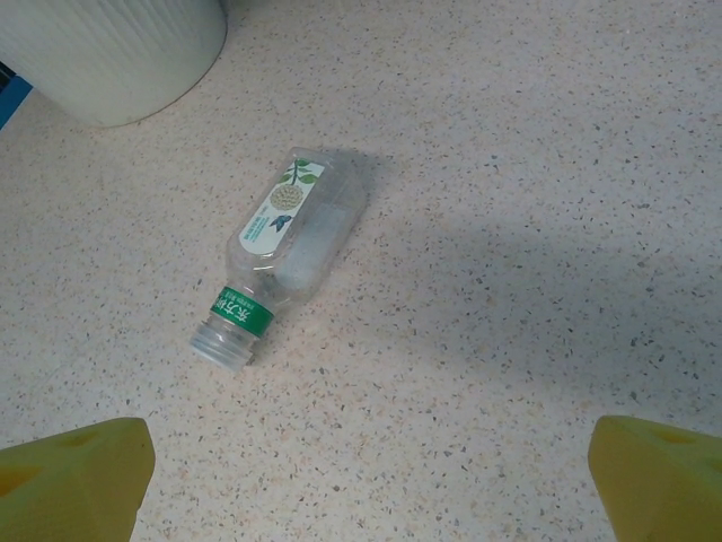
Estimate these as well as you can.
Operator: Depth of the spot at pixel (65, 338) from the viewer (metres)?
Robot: around 0.37 metres
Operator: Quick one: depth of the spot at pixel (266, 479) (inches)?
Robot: around 11 inches
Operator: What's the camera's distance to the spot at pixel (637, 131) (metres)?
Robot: around 0.32 metres
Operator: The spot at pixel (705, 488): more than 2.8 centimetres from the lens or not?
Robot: yep
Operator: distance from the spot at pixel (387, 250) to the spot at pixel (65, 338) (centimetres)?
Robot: around 28 centimetres
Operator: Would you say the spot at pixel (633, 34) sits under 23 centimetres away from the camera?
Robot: nope
